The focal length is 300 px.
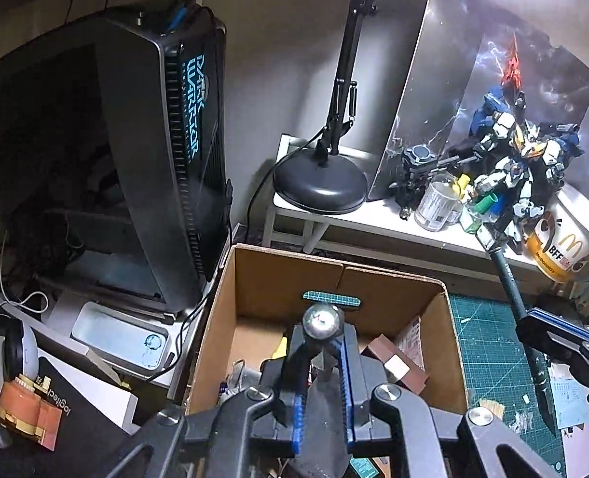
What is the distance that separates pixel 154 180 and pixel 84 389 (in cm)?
32.9

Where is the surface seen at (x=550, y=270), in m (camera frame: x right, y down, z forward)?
(0.478, 0.050, 0.406)

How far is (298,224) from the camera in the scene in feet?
1.827

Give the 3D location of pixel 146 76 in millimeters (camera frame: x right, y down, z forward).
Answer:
(-146, -158, 231)

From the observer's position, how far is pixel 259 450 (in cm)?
6.6

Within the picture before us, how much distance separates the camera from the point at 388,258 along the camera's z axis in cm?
56.2

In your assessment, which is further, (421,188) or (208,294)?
(208,294)

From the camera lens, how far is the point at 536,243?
43.5cm

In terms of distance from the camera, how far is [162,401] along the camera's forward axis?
477mm

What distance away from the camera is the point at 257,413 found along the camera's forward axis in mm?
73

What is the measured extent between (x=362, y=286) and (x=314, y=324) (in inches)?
11.90

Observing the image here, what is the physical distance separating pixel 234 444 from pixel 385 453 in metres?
0.040

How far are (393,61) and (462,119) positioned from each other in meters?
0.156

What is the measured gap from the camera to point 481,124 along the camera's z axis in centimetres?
40.0

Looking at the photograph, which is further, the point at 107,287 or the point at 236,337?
the point at 107,287

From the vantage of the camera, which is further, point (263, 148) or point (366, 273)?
point (263, 148)

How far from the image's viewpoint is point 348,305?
400 millimetres

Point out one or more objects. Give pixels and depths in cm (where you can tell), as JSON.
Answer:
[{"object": "round silver cap", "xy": [323, 321], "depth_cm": 8.4}, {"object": "open cardboard box", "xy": [226, 317]}]
